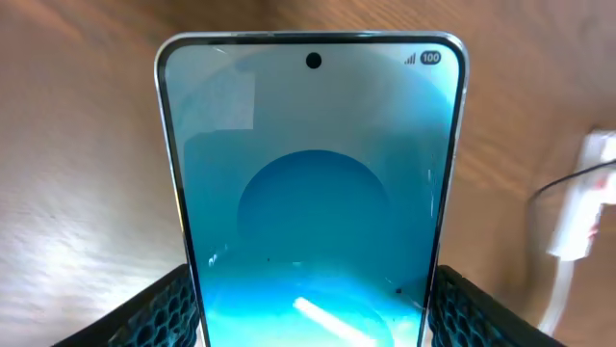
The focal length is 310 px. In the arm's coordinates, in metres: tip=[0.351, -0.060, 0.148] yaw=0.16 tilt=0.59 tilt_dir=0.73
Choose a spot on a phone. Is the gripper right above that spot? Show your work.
Phone: pixel (311, 116)
Where the gripper would land: (307, 285)
Gap right in the picture ≈ -0.007 m
Gap up in the picture ≈ 0.050 m
Picture right, in the arm's axes = (cos(yaw), sin(yaw)) = (cos(0.16), sin(0.16)) = (0.987, 0.159)
Picture up, in the arm's axes = (-sin(yaw), cos(yaw)) = (-0.159, 0.987)
Move = gap right × picture right + gap up × picture up = -0.007 × (0.987, 0.159) + 0.050 × (-0.159, 0.987) = (-0.015, 0.048) m
Goal = tip + move = (0.351, -0.060) + (-0.015, 0.048) = (0.336, -0.012) m
Distance to move = √((-0.015)² + 0.048²) = 0.050 m
Lined up (within 0.02 m)? 0.050 ≥ 0.02, so no
